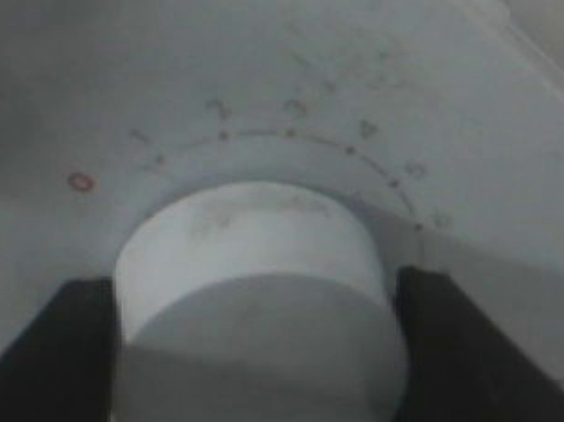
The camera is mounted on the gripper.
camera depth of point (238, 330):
4.2 inches.
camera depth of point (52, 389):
3.5 inches.
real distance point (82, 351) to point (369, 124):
1.7 inches.
